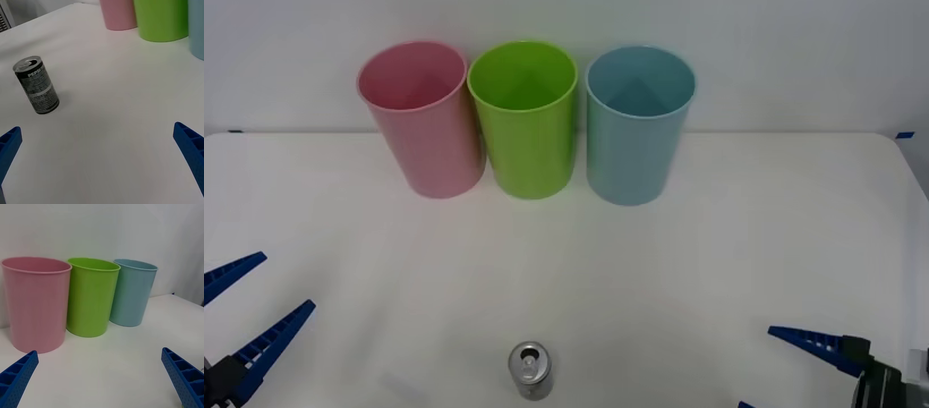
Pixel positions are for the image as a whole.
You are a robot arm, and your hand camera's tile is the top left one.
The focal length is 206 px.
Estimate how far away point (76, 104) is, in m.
0.40
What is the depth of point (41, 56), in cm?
63.3
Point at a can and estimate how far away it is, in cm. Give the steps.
Pixel: (37, 84)
Endpoints: (24, 58), (50, 111)
Size in the image = √((50 − 24)² + (111 − 58)²) = 59 px
Actual size ≈ 11.2 cm
Distance from the camera = focal length × actual size ÷ size in the image = 206 × 11.2 ÷ 59 = 39.1 cm
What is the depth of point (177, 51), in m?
0.48
